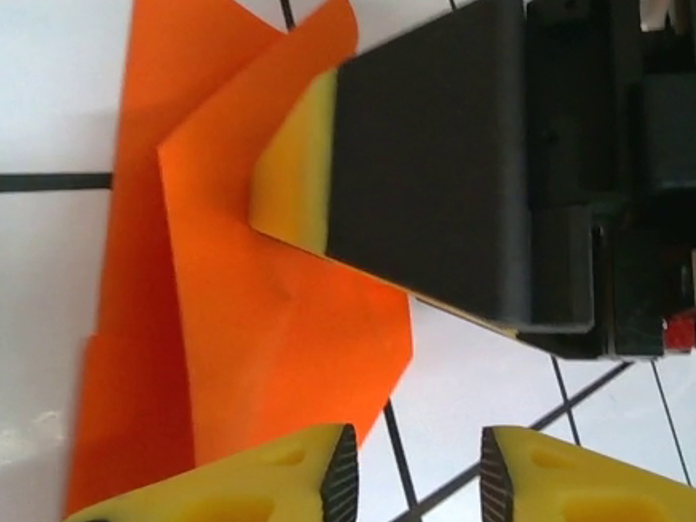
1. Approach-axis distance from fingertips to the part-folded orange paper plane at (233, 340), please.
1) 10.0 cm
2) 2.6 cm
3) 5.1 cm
3
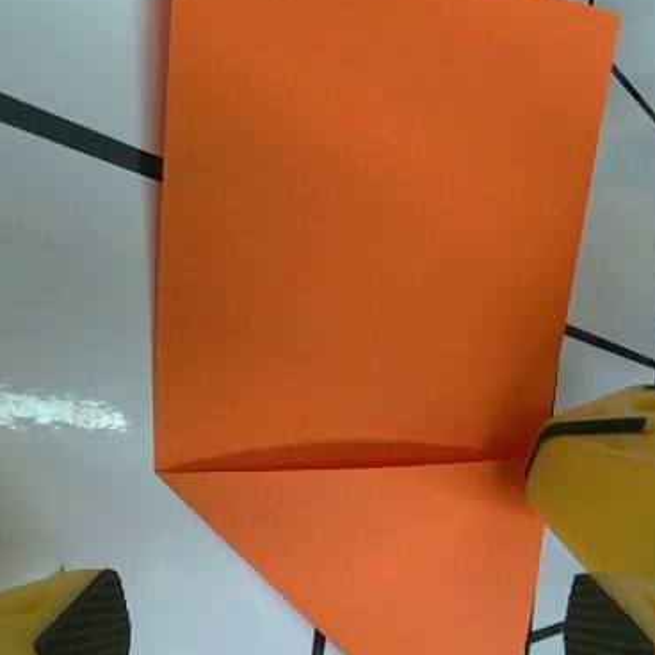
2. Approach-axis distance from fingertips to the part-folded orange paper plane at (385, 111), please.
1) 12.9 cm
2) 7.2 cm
2
